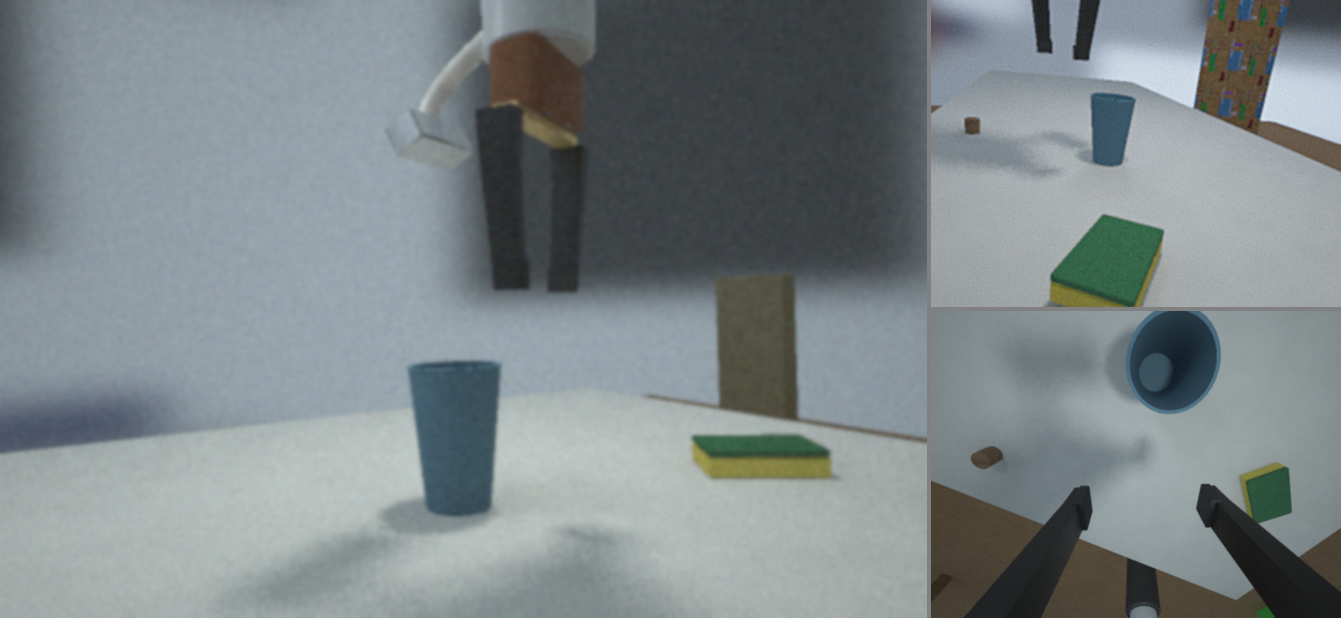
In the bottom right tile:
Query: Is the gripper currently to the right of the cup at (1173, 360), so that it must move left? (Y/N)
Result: N
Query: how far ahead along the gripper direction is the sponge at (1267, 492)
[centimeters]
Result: About 13.0 centimeters
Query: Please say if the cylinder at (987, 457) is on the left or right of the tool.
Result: Left
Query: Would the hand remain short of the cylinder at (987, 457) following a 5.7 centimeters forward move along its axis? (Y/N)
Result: Y
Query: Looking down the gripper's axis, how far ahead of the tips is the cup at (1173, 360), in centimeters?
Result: About 14.6 centimeters
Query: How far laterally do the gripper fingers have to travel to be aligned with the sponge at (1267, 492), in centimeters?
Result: 21.2 centimeters to the right
